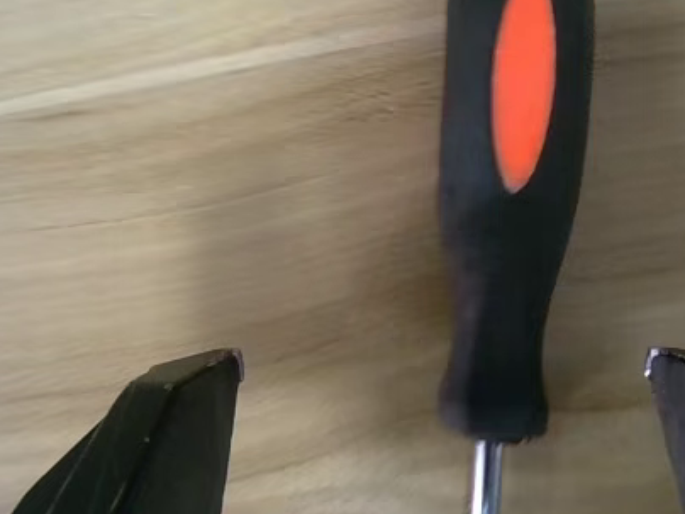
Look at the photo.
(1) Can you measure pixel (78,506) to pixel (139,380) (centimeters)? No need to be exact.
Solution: I get 2cm.
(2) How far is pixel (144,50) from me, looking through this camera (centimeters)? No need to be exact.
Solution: 15cm.
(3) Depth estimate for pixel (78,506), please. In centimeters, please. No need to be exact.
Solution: Roughly 6cm from the viewpoint.
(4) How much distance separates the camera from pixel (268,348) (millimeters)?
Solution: It's roughly 134mm from the lens.
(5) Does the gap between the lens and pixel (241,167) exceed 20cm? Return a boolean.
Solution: False
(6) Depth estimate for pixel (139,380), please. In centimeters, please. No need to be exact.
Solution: Estimated at 8cm.
